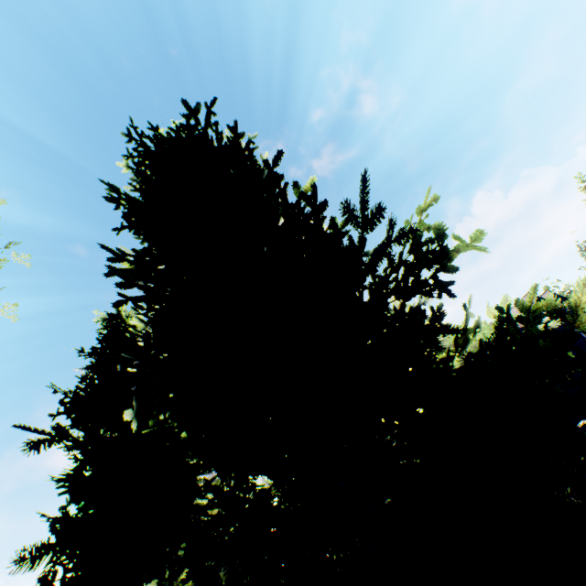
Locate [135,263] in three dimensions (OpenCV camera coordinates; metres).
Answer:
(-2.36, -0.44, 4.37)

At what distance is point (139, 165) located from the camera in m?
5.13

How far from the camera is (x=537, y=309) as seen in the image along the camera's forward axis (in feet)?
6.79

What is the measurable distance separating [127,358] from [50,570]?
1.72 metres

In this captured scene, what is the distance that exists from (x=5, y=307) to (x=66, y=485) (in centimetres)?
1248

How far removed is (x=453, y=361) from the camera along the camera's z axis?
3.34 m

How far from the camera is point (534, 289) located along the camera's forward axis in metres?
2.14

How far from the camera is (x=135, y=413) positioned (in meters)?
3.55

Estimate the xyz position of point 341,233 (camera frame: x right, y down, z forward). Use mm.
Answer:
(661, -810, 3955)

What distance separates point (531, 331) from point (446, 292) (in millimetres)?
646

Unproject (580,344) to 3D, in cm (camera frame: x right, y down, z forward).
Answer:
(2409, 433, 2452)

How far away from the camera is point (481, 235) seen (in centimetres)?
252

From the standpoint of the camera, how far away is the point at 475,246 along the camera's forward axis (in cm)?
253

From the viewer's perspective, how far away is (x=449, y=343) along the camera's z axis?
11.5 ft

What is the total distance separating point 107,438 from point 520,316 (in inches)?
402

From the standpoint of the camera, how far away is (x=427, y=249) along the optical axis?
266 centimetres
